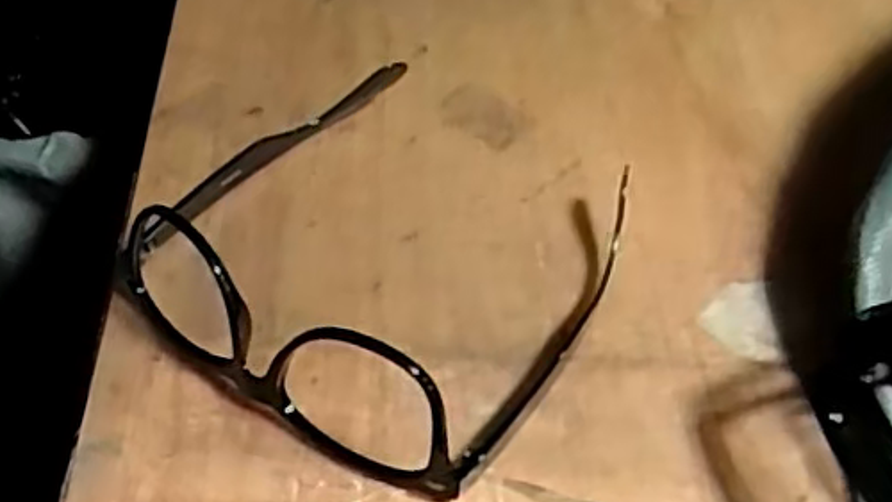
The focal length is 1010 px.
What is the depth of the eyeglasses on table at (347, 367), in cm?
36.2
